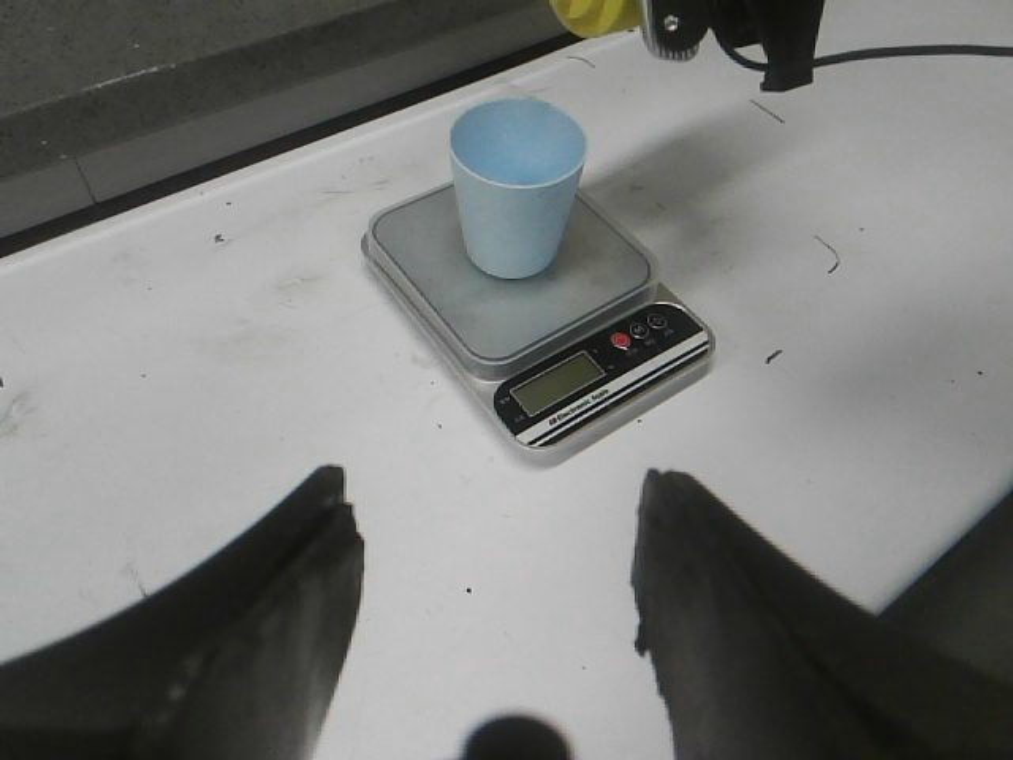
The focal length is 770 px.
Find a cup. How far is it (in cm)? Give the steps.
Location: (518, 149)
Edge pixels: (518, 98), (518, 277)
Size in the image = 277 - 98 = 179 px
Actual size ≈ 10.1 cm
Distance = focal length × actual size / size in the image = 770 × 10.1 / 179 = 43.4 cm
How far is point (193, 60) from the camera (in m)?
0.496
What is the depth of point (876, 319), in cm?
51.1
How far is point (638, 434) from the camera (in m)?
0.446
